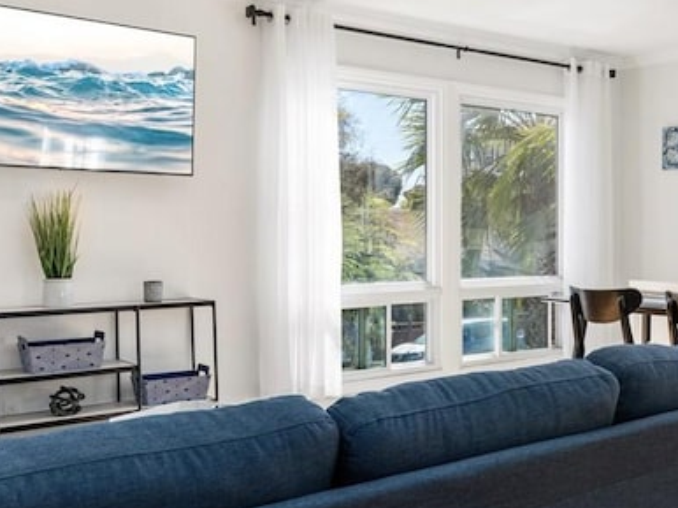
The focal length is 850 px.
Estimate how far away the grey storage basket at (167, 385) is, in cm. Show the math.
Edge pixels: (134, 391), (211, 380)
Real size: about 35.9 cm
Size in the image = sqrt((211 - 134)^2 + (391 - 380)^2) = 78 px
Distance = focal length * real size / size in the image = 850 * 35.9 / 78 = 391.2 cm
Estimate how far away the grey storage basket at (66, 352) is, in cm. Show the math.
Edge pixels: (19, 355), (105, 349)
Real size: about 36.5 cm
Size in the image = sqrt((105 - 19)^2 + (355 - 349)^2) = 86 px
Distance = focal length * real size / size in the image = 850 * 36.5 / 86 = 360.8 cm
